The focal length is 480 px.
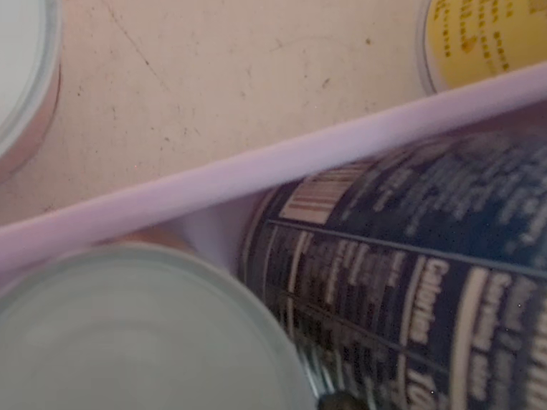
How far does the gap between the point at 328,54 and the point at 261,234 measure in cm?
7.1

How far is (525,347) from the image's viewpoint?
8.0 cm

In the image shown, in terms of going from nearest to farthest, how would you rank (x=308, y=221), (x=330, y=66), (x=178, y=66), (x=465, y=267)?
(x=465, y=267)
(x=308, y=221)
(x=178, y=66)
(x=330, y=66)

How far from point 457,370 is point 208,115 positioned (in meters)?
0.103

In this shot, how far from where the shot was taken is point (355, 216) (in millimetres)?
117

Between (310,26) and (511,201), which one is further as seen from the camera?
(310,26)

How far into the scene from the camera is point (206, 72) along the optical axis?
0.162 metres

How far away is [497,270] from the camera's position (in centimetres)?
8.6

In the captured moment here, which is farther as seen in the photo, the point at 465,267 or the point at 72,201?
the point at 72,201

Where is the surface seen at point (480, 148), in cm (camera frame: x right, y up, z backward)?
(3.6, 1.1, -10.7)

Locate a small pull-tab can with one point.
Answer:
[96,342]

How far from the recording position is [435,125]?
3.77 inches

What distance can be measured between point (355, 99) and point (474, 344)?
11.4 cm

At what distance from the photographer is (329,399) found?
0.345 ft

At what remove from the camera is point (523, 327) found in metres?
0.081

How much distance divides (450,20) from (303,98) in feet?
0.173

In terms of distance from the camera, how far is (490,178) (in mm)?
98

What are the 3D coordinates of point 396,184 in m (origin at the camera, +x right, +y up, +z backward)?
(0.023, 0.005, -0.114)
